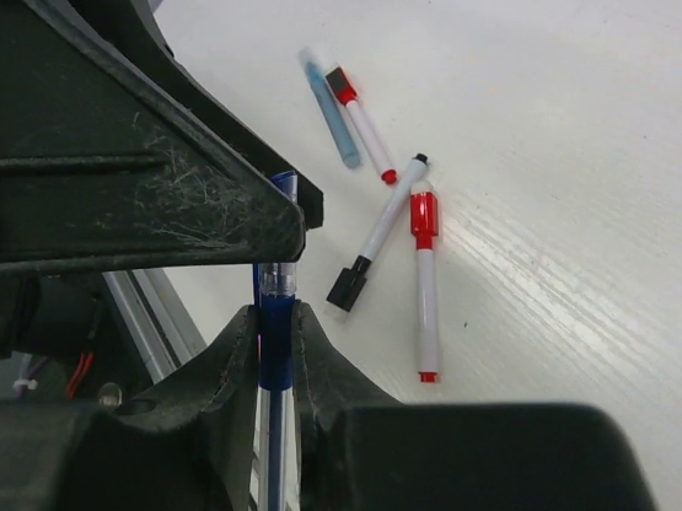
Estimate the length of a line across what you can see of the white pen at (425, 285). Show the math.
True span ≈ 11.1 cm
Edges: (424, 181), (426, 382)
Apparent span = sqrt((426 - 424)^2 + (382 - 181)^2) = 201 px
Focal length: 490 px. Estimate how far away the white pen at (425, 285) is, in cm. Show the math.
Depth = focal length * true span / apparent span = 490 * 11.1 / 201 = 27.1 cm
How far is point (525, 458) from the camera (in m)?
0.03
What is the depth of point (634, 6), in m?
0.25
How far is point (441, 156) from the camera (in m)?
0.29
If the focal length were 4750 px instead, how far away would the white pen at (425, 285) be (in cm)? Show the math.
Depth = focal length * true span / apparent span = 4750 * 11.1 / 201 = 262.3 cm
